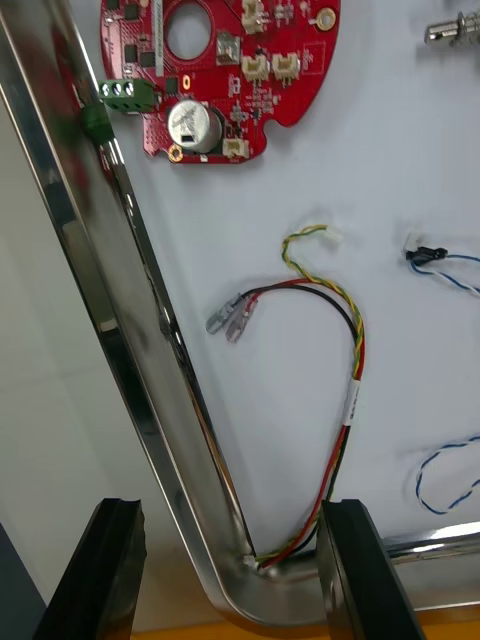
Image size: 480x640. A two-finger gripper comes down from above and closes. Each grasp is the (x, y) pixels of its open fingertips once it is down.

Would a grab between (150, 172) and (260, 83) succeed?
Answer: Yes

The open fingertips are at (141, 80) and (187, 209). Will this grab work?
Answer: No

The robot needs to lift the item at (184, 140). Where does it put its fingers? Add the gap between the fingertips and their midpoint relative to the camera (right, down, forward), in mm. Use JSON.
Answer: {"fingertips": [[184, 179], [219, 75]], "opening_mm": 38, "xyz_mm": [-12, -71, 147]}

